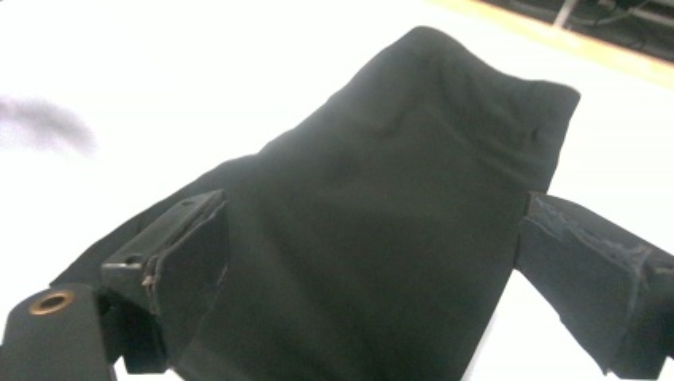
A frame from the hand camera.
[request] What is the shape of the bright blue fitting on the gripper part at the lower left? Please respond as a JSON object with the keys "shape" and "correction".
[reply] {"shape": "ring", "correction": "The fitting is brass-coloured, not bright blue."}
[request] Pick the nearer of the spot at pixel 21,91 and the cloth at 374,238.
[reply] The cloth at 374,238, by the look of it.
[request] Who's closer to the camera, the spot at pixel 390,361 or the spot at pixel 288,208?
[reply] The spot at pixel 390,361, by the look of it.
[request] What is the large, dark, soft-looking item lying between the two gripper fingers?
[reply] It is a piece of black cloth.
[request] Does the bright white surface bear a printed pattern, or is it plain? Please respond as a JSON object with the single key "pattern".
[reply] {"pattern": "plain"}
